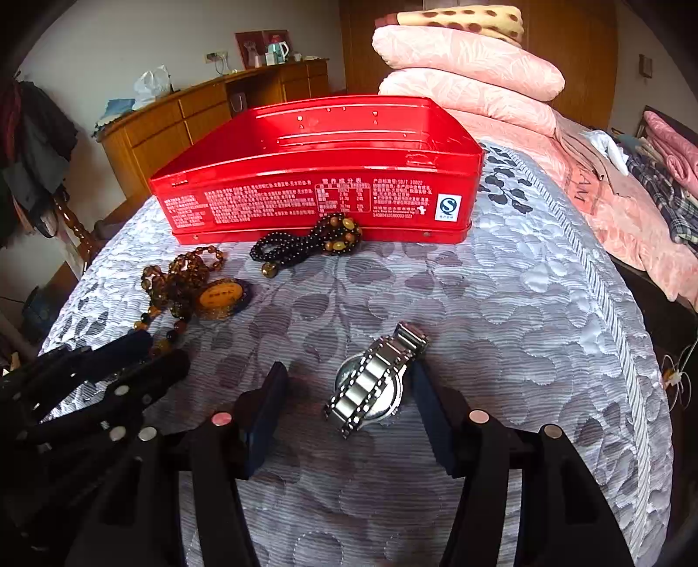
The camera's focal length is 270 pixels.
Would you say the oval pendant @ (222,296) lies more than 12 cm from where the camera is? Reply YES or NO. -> YES
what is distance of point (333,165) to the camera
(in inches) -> Somewhere near 5.6 in.
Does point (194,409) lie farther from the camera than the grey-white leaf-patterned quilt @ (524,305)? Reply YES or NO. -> NO
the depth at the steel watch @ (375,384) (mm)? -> Estimated at 104 mm.
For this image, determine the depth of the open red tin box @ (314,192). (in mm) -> Close to 157 mm.
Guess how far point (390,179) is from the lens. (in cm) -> Roughly 14.5 cm from the viewpoint.
